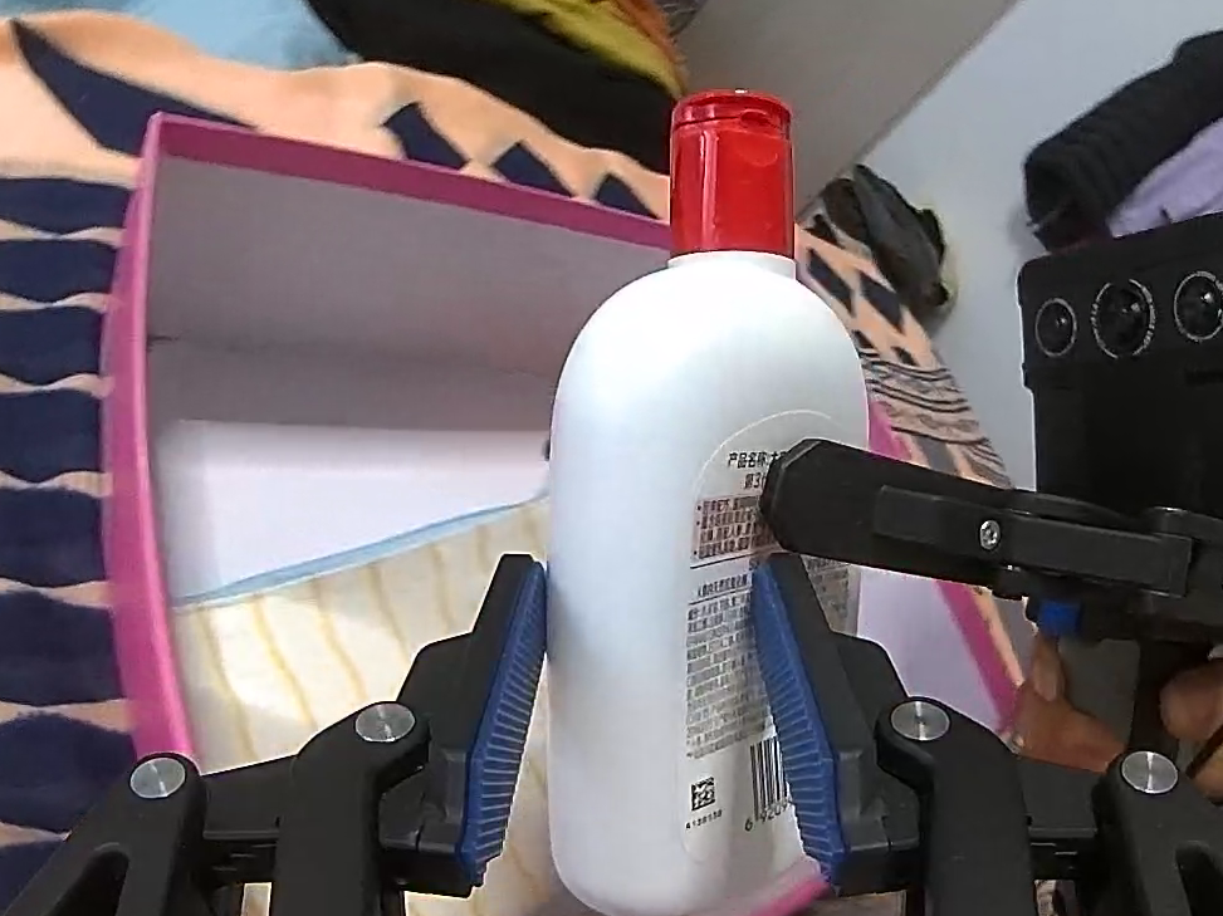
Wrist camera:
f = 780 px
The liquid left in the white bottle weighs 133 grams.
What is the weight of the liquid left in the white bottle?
The liquid left in it weighs 133 grams.
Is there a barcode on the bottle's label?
Yes, there is.
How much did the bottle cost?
The photo doesn't show what the bottle cost, so I can't tell.
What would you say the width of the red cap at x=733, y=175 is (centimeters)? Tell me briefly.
Edge to edge, the red cap at x=733, y=175 spans 2.2 cm.
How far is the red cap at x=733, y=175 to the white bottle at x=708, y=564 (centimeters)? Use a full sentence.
The actual distance between the red cap at x=733, y=175 and the white bottle at x=708, y=564 is close to 6.4 cm.
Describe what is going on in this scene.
A black gripper with blue ribbed pads is around a white bottle with a red cap, above an open pink-edged box that has a cream striped item inside. The box rests on a peach and navy patterned fabric, and another black device with round lenses is on the right with part of a hand below it.
